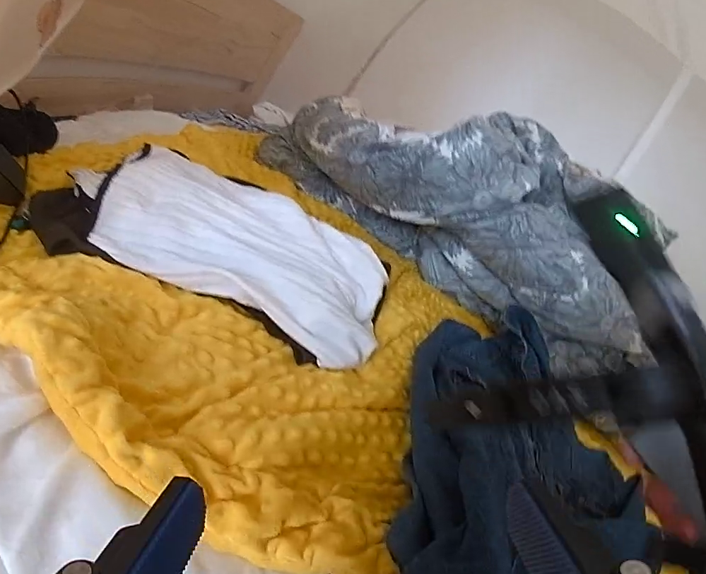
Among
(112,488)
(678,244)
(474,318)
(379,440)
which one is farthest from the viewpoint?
(678,244)

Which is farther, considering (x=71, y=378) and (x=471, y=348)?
(x=471, y=348)

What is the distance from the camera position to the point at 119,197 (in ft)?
1.242

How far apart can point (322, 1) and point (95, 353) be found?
4.772 feet

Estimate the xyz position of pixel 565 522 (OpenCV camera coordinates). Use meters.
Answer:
(0.046, 0.049, 0.075)

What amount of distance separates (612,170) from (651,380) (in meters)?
1.230

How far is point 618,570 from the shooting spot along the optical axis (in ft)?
0.190

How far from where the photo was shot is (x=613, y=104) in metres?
1.011

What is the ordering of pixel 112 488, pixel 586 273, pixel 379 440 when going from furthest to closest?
pixel 586 273, pixel 379 440, pixel 112 488

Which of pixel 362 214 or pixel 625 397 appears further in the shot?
pixel 362 214

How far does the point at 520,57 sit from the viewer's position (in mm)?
1088

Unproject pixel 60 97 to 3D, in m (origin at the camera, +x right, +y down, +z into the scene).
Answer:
(-0.585, -0.420, 0.680)

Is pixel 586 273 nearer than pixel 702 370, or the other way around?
pixel 702 370

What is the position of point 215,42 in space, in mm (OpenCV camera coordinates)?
(-377, -708, 1046)

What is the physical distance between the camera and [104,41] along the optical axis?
69.5 centimetres

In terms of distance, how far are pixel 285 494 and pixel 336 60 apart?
1.386 metres

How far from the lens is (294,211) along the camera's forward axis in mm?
491

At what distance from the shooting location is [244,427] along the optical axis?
26.6 centimetres

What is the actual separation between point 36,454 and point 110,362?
0.085 m

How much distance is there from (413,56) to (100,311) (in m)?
1.229

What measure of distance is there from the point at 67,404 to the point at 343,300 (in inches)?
11.66

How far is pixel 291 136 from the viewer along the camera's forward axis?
0.848 m

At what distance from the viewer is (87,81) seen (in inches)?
28.55
